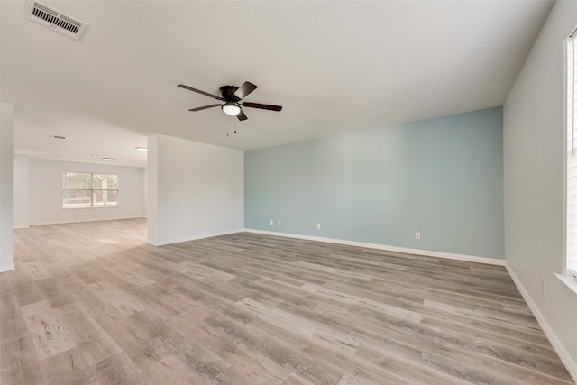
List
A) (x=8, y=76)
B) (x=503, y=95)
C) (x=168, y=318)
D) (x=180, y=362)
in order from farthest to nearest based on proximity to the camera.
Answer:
(x=503, y=95)
(x=8, y=76)
(x=168, y=318)
(x=180, y=362)

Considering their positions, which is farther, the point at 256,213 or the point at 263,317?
the point at 256,213

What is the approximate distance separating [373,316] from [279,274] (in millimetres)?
1456

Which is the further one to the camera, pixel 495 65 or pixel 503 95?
pixel 503 95

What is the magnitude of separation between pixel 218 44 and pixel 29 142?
7.08m

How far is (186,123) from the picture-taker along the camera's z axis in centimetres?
425

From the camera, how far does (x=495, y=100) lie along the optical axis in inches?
130

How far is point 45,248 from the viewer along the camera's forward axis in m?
4.70

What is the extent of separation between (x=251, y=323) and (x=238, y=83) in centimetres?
265

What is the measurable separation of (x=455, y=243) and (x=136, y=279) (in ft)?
16.6

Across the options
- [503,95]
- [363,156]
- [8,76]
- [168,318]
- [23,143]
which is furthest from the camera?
[23,143]

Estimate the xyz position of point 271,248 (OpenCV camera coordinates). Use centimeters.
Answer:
(-36, 121, 474)

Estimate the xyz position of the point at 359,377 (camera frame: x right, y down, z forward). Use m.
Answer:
(0.45, 1.17, 1.39)

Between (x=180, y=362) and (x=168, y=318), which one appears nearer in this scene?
(x=180, y=362)

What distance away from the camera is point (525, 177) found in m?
2.40

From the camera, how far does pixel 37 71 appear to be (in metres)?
2.42

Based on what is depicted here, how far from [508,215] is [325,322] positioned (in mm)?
3235

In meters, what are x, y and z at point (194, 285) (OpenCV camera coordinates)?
(-1.21, 1.19, 2.80)

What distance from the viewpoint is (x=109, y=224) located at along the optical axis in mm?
8312

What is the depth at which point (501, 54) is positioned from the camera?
7.22 ft

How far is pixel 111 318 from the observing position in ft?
6.72

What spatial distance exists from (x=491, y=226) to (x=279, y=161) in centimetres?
461

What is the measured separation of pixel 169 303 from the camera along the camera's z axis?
7.66ft
